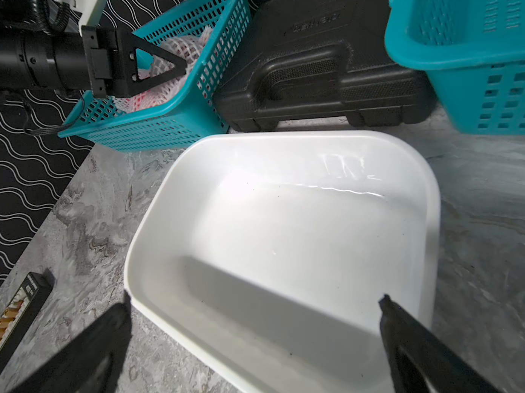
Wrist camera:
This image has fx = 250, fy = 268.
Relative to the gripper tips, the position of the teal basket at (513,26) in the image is higher.
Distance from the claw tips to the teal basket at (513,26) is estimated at 31 cm.
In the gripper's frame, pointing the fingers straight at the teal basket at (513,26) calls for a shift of 23 cm right and 10 cm up.
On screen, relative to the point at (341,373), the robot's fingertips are higher.
